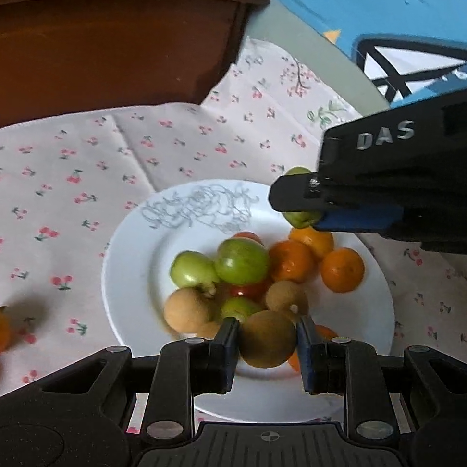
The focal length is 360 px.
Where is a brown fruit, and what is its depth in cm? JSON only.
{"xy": [266, 335], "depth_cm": 13.9}
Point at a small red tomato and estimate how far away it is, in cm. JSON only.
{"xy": [252, 291], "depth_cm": 22.7}
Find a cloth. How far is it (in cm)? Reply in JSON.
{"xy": [10, 217], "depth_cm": 22.6}
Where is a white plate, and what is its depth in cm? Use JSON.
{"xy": [194, 215], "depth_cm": 27.9}
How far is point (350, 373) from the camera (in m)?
0.084
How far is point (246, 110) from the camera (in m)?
0.392
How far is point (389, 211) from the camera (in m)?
0.172
